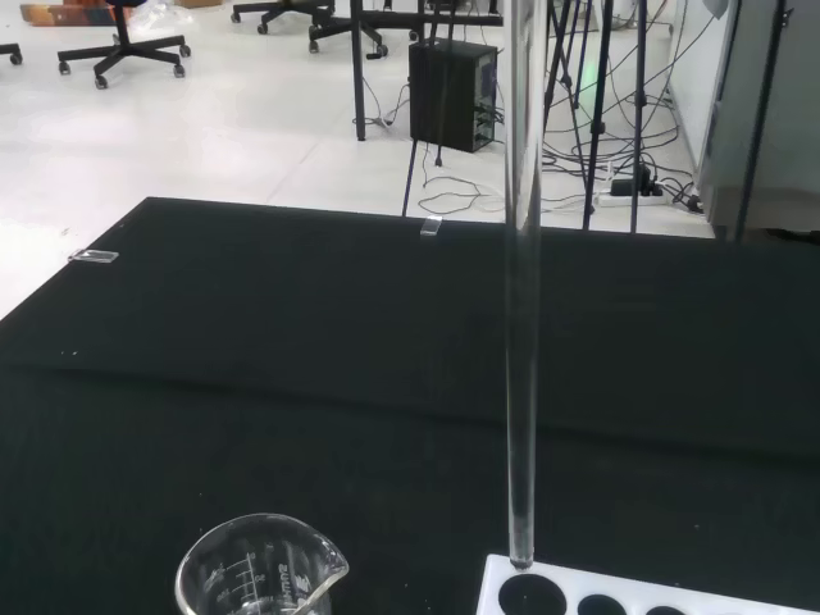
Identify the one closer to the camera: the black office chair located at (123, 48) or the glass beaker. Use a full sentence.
Between the black office chair located at (123, 48) and the glass beaker, the one closer to the camera is the glass beaker.
